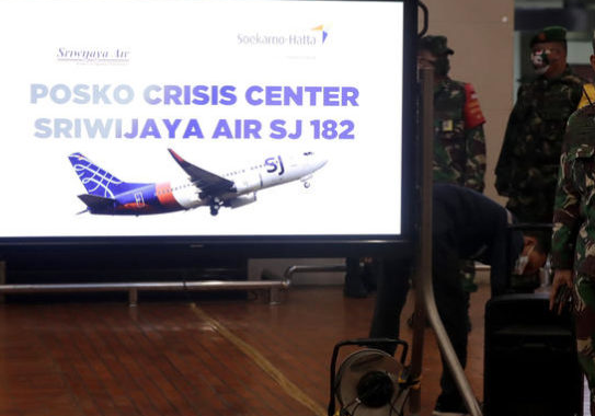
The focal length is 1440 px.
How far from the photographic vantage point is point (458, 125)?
9.73 meters

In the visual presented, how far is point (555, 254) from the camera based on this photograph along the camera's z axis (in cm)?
573

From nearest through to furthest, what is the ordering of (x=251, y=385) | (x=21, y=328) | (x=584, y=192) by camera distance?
(x=584, y=192) < (x=251, y=385) < (x=21, y=328)

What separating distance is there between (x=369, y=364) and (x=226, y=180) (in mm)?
1093

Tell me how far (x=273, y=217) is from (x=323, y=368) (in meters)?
1.95

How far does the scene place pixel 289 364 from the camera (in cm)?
850

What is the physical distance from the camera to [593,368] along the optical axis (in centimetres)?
554

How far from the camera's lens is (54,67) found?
21.0 ft

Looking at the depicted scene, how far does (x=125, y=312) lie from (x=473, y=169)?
2867mm

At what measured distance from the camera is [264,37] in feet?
21.6

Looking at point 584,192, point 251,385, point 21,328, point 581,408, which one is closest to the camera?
point 584,192

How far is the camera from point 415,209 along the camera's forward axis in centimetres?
674

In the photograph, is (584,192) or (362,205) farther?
(362,205)

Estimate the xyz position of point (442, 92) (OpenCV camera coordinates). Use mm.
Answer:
(983, -786, 9754)

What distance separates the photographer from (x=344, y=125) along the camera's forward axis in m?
6.66

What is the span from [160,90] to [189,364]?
8.09 ft

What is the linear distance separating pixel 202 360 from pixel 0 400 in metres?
1.51

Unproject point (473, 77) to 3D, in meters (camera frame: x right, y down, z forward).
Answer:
(1.54, -1.14, 12.52)

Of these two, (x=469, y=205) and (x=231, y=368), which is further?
(x=231, y=368)

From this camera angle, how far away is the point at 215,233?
259 inches

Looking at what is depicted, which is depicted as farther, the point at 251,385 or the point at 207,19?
the point at 251,385

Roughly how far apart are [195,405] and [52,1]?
2214mm

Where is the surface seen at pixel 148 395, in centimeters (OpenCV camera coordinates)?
(-78, 99, 756)
